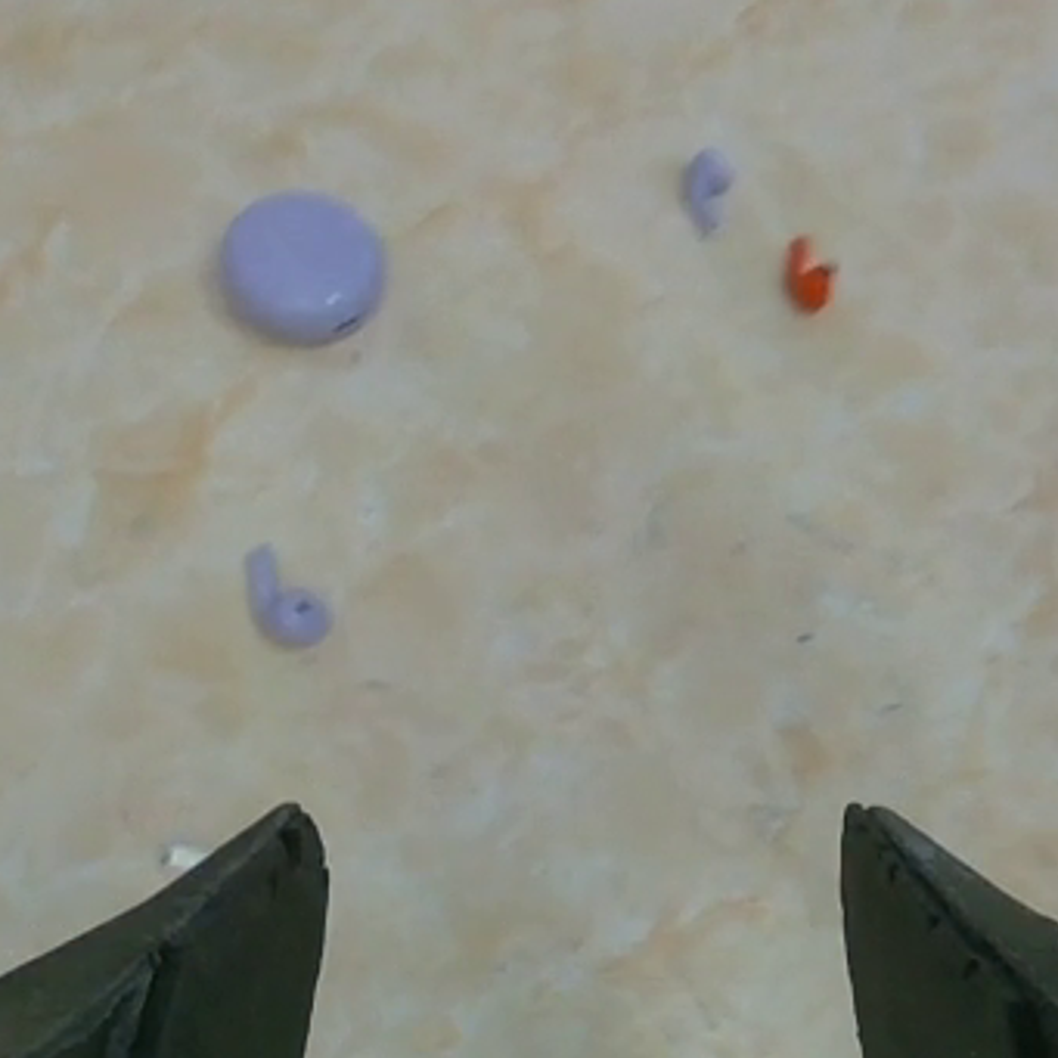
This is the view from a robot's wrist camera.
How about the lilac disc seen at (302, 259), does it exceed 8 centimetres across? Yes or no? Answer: no
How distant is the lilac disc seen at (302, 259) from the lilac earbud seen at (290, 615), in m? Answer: I'd say 0.117 metres.
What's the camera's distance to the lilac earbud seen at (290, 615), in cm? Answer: Maybe 33.6 centimetres.
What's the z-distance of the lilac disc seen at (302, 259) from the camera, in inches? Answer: The lilac disc seen at (302, 259) sits about 14.6 inches away.
